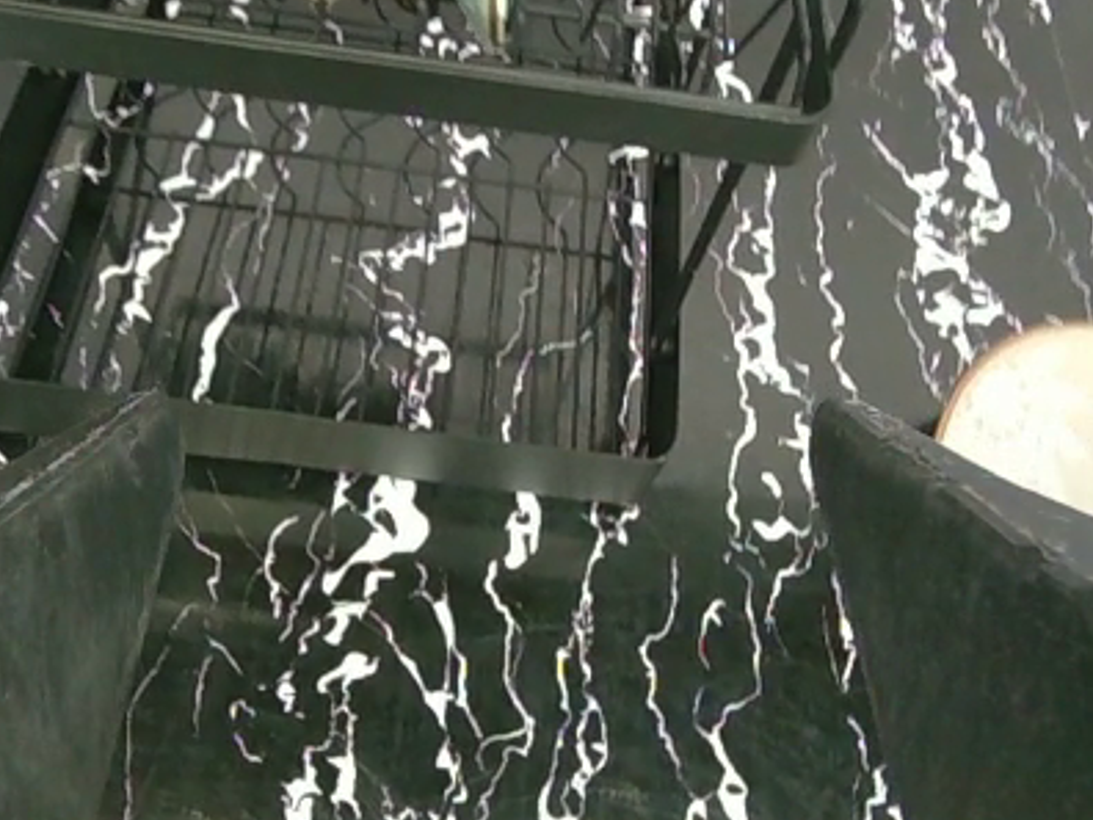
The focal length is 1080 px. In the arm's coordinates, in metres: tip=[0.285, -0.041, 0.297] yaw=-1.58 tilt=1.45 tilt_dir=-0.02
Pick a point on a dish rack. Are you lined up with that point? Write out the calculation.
Dish rack: at (252, 205)
Where the gripper would land, going straight down: (405, 776)
Gap right in the picture: about -0.089 m
Gap up in the picture: about 0.248 m
Picture right, in the arm's axes = (cos(yaw), sin(yaw)) = (cos(-1.58), sin(-1.58)) = (-0.009, -1.000)
Picture up, in the arm's axes = (-sin(yaw), cos(yaw)) = (1.000, -0.009)
Move = gap right * picture right + gap up * picture up = -0.089 * (-0.009, -1.000) + 0.248 * (1.000, -0.009) = (0.249, 0.087) m
New position = tip + move = (0.285, -0.041) + (0.249, 0.087) = (0.534, 0.046) m
Distance to move = sqrt(0.249^2 + 0.087^2) = 0.264 m
Lined up (within 0.02 m)? 0.264 >= 0.02, so no
